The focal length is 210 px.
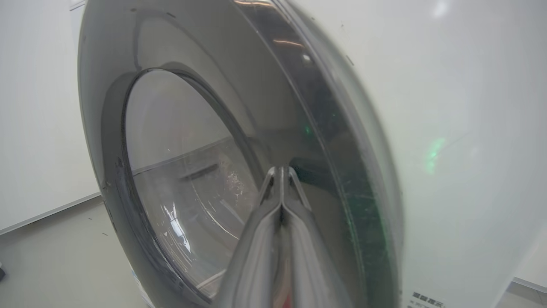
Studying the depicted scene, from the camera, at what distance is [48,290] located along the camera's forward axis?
22.81 inches

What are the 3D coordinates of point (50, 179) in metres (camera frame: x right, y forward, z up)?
(-0.844, 0.756, -0.044)

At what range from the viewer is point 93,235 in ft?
2.696

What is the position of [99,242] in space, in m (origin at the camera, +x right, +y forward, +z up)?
(-0.670, 0.783, -0.287)

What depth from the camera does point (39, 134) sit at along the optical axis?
2.249 feet

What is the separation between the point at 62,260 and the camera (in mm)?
692

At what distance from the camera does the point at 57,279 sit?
0.620 m

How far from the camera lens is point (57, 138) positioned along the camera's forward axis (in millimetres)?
730

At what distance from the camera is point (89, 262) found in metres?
0.692

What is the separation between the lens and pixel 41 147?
2.320ft

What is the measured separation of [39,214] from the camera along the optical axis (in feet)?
2.524
